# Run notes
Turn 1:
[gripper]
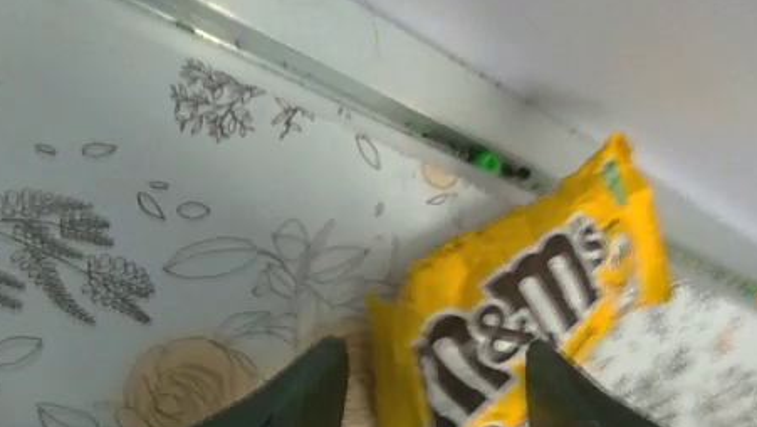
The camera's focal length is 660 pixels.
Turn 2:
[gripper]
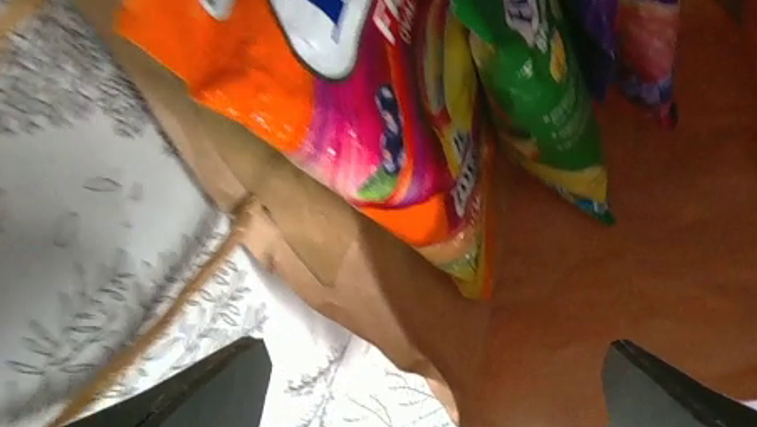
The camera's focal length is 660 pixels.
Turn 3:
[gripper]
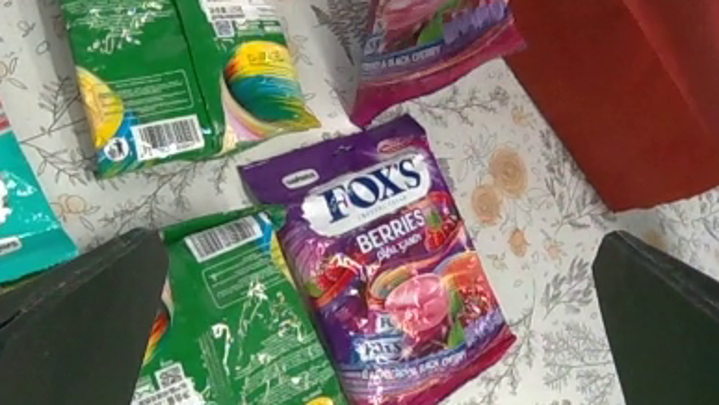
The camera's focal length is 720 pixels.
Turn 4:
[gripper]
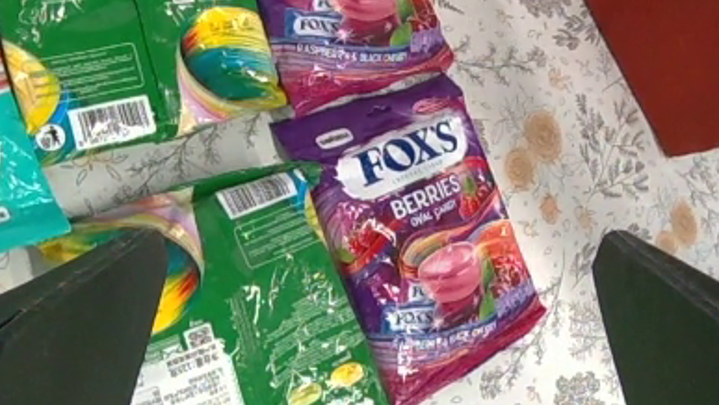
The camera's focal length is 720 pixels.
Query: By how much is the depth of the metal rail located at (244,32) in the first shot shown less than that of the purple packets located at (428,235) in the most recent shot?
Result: 25.8 cm
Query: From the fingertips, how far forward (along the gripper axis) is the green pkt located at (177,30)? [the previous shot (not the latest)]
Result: ~21.8 cm
